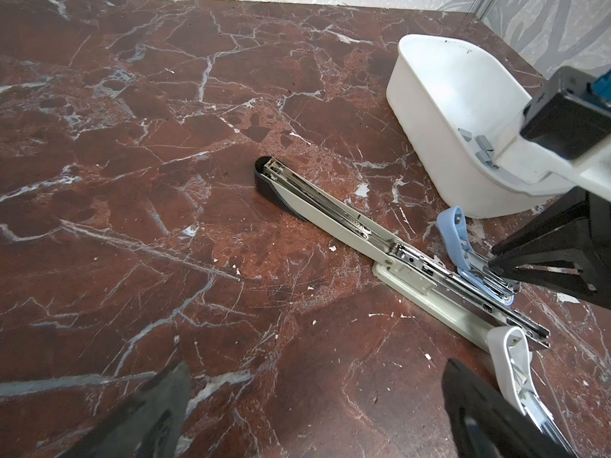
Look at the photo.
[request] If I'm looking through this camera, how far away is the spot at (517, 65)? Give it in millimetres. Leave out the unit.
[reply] 528
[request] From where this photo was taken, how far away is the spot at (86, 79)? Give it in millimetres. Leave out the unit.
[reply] 276
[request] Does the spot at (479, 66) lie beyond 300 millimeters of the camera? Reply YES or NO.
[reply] YES.
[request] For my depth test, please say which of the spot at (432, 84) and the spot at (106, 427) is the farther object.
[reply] spot at (432, 84)
